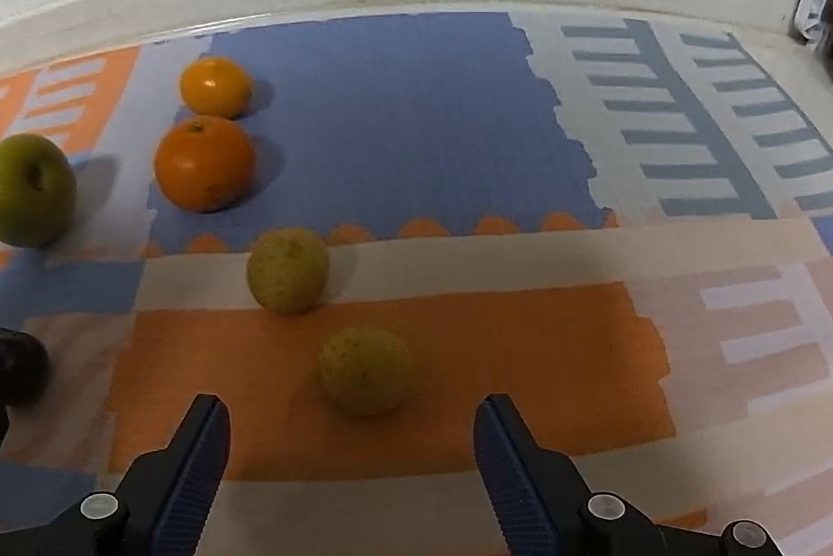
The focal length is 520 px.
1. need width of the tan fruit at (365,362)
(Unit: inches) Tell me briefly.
1.0 inches wide.
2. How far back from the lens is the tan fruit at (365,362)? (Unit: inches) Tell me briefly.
Roughly 5.5 inches from the viewpoint.
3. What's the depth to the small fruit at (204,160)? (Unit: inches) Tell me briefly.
Roughly 7.5 inches.
